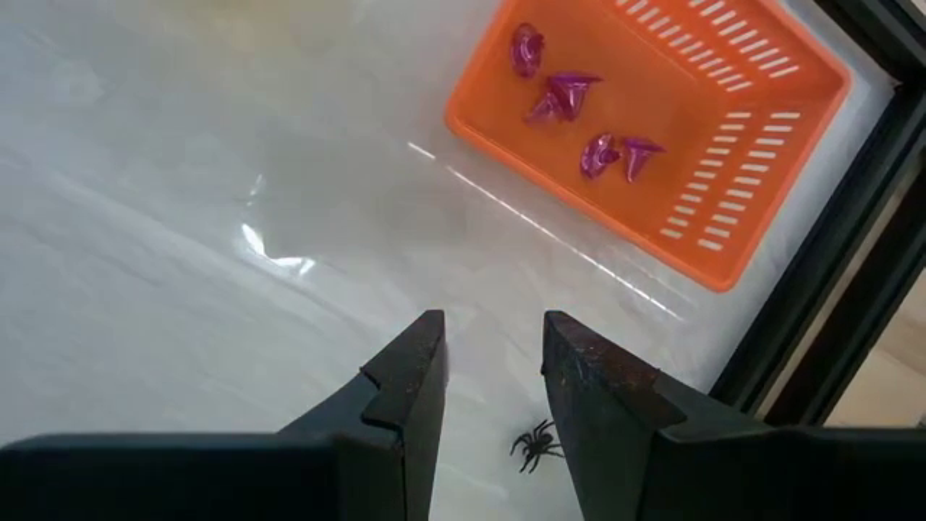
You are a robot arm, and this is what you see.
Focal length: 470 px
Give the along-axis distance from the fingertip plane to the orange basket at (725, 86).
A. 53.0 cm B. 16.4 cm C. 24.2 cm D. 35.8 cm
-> B.
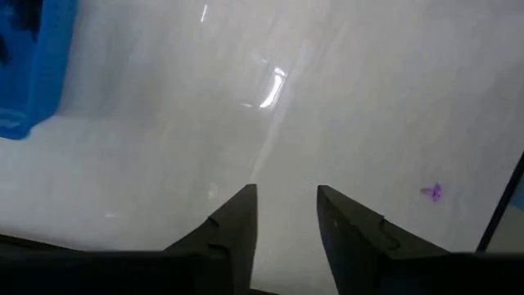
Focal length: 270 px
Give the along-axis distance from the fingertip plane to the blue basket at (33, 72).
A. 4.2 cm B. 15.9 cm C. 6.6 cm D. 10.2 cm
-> D.
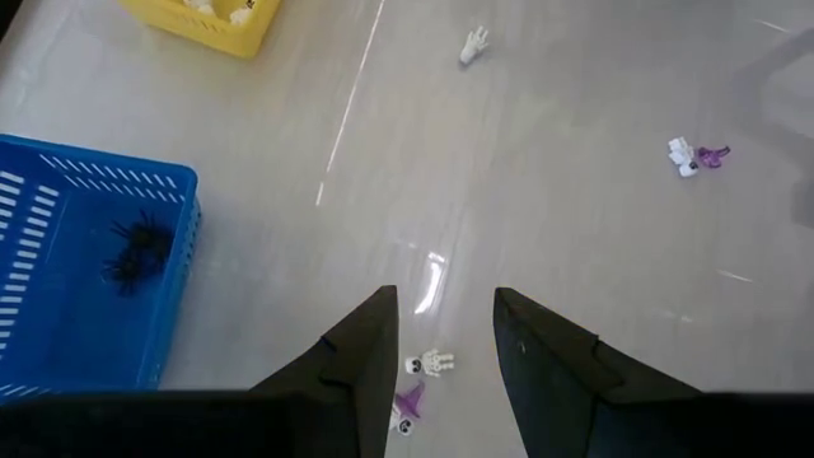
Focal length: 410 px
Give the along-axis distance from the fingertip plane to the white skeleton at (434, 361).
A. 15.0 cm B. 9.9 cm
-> A.
